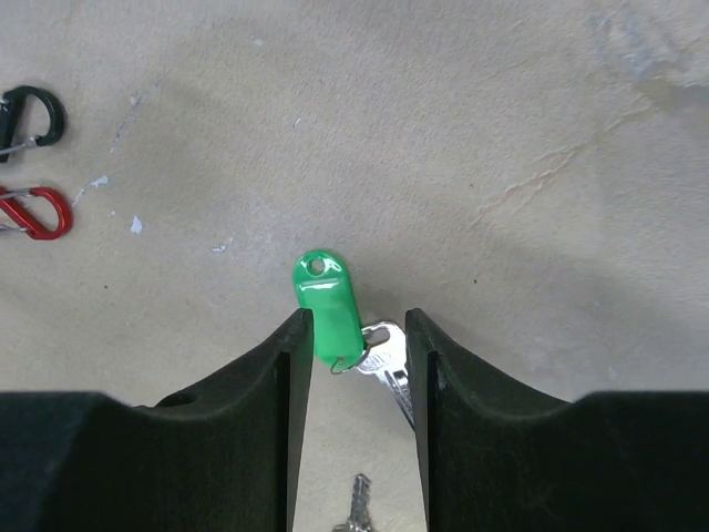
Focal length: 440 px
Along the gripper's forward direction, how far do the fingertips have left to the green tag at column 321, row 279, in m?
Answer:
That'd be 0.019 meters.
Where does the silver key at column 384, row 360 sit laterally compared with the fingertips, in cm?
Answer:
Best guess: 1.0 centimeters to the right.
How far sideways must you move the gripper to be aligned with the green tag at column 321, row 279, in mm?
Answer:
14 millimeters to the left.
